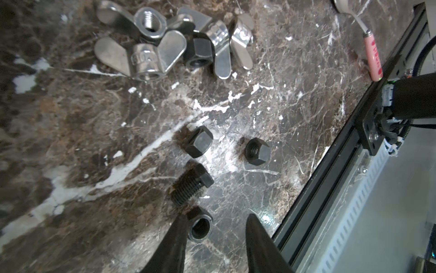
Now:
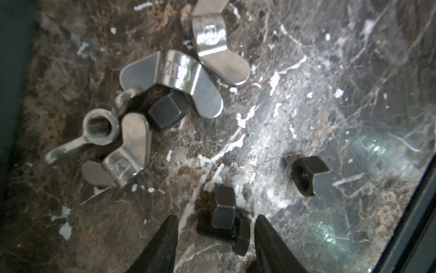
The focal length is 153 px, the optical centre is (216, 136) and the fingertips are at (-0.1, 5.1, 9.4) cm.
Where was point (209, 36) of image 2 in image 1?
[242, 33]
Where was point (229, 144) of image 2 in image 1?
[218, 106]
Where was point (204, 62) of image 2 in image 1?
[231, 44]
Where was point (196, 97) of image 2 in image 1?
[218, 59]
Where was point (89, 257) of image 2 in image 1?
[32, 127]
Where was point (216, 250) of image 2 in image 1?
[171, 183]
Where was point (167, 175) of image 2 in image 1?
[165, 98]
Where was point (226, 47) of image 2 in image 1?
[245, 47]
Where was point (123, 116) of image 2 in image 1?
[172, 30]
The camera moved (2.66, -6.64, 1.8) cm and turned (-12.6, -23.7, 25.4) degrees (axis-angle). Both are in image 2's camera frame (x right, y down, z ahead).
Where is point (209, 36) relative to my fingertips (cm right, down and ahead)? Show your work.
Match in image 1: (242, 33)
Lens distortion: small
Without the rotation = (242, 33) rotated by (12.6, 23.7, -25.4) degrees = (251, -60)
Parallax in y = -60 - 36 = -96 px
Pixels from centre = -60 - 136 = -196 px
Depth = (focal length × move down - pixels from centre × move ahead) / parallax = (153 × (-6.64) - (-196) × 1.8) / (-96) = (-1015.92 - (-352.8)) / (-96) = -663.12 / (-96) = 6.9 cm
Right of the camera ≈ -0.3 cm
Down from the camera ≈ -4.2 cm
Offset = (right, down, depth) - fingertips = (-0.3, -4.2, 6.9) - (-0.1, 5.1, 9.4) = (-0.2, -9.3, -2.5) cm
If I closed now, would that point be between the fingertips? no
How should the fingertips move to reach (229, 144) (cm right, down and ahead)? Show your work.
Match in image 1: (218, 106)
Lens distortion: small
Without the rotation = (218, 106) rotated by (12.6, 23.7, -25.4) degrees = (262, 53)
Parallax in y = 53 - 144 = -91 px
Pixels from centre = 53 - 136 = -83 px
Depth = (focal length × move down - pixels from centre × move ahead) / parallax = (153 × (-6.64) - (-83) × 1.8) / (-91) = (-1015.92 - (-149.4)) / (-91) = -866.52 / (-91) = 9.5 cm
Right of the camera = (x - centre x) × depth / focal length = (229 - 216) × 9.5 / 153 = 0.8 cm
Down from the camera = (y - centre y) × depth / focal length = (144 - 136) × 9.5 / 153 = 0.5 cm
Offset = (right, down, depth) - fingertips = (0.8, 0.5, 9.5) - (-0.1, 5.1, 9.4) = (0.9, -4.6, 0.1) cm
If I closed now, would that point be between the fingertips? no
